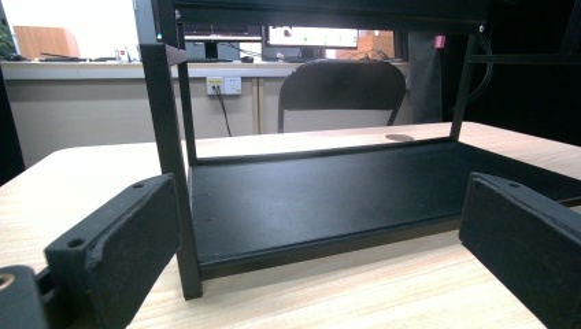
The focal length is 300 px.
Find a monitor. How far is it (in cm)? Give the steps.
Pixel: (313, 39)
Endpoints: (264, 41), (356, 45)
Size in pixels = √((356 - 264)² + (45 - 41)²) = 92 px
Physical size ≈ 58.7 cm
Distance = focal length · physical size / size in pixels = 300 · 58.7 / 92 = 191.4 cm
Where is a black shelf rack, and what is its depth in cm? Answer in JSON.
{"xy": [277, 209], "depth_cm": 27.9}
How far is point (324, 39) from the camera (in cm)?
185.6
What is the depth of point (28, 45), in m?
2.97
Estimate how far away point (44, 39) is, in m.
2.98
